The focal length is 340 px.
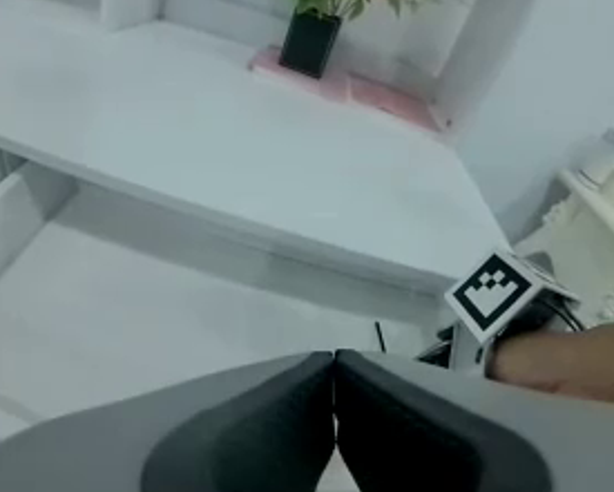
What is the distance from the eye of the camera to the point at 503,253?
0.257 metres

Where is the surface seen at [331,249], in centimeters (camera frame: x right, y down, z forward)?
(2.3, 0.3, 31.8)

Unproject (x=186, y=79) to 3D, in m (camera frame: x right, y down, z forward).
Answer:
(-0.189, -0.249, 0.463)

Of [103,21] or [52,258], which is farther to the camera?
[103,21]

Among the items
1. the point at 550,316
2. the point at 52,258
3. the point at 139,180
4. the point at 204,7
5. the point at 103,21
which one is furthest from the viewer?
the point at 204,7

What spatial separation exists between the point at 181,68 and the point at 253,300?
38.9cm

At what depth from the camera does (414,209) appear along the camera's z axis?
404 millimetres

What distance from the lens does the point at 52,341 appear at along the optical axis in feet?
0.937

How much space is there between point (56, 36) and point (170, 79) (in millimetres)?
253

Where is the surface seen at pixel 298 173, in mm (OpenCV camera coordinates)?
(-11, -83, 378)

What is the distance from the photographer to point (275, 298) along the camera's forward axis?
1.335 feet

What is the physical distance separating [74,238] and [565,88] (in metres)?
1.131

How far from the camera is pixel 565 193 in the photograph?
93.5 centimetres

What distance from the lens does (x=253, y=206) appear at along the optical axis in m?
0.314

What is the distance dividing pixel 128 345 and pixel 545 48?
3.415ft

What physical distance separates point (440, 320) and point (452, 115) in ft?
1.404

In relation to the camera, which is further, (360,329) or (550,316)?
(360,329)

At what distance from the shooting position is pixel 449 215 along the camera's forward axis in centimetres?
42.2

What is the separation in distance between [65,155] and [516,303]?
40.5cm

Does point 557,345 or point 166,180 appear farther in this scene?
point 166,180

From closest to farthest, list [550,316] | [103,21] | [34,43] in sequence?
[550,316]
[34,43]
[103,21]

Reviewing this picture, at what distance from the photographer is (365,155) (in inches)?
18.29

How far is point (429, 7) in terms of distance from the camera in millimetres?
623
